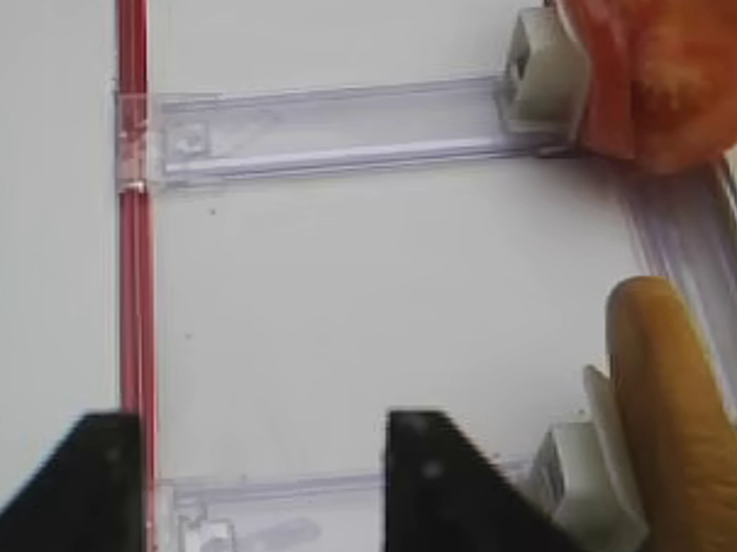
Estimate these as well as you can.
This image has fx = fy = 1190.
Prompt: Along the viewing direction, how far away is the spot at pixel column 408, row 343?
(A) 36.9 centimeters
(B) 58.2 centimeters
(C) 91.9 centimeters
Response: A

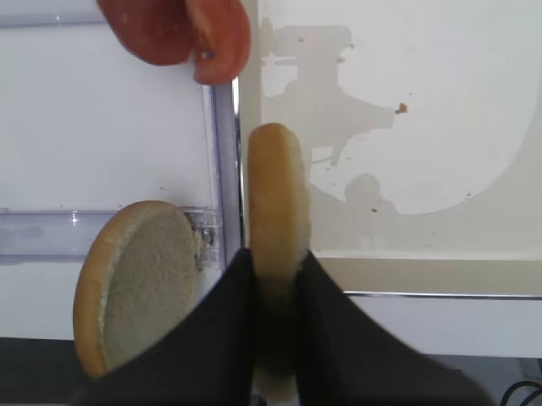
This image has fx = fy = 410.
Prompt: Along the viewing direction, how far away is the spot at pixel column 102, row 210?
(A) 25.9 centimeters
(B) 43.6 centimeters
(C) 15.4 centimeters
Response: A

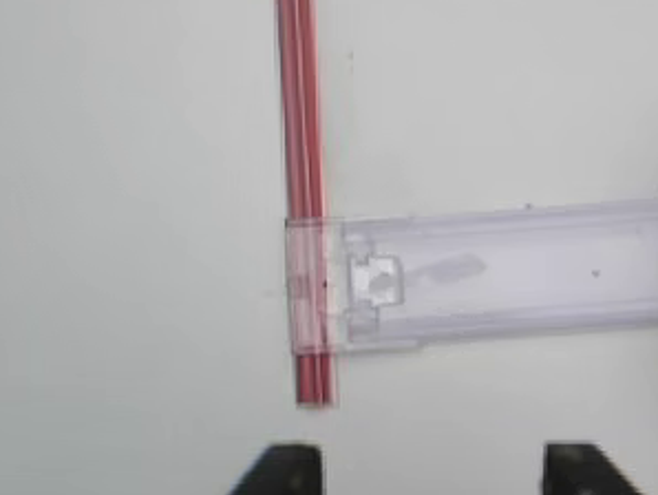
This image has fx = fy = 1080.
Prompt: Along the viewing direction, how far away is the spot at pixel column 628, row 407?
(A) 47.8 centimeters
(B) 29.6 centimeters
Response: B

